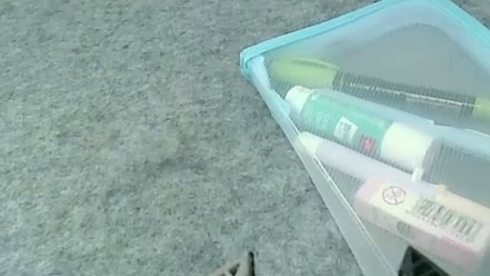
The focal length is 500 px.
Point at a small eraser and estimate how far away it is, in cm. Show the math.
Location: (439, 230)
Endpoints: (357, 191), (485, 252)
Apparent size = sqrt((485 - 357)**2 + (252 - 191)**2) = 142 px
Physical size ~ 6.0 cm
Distance from the camera = focal length * physical size / apparent size = 500 * 6.0 / 142 = 21.1 cm
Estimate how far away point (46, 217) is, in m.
0.279
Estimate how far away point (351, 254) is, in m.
0.232
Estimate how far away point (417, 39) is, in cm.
28.7
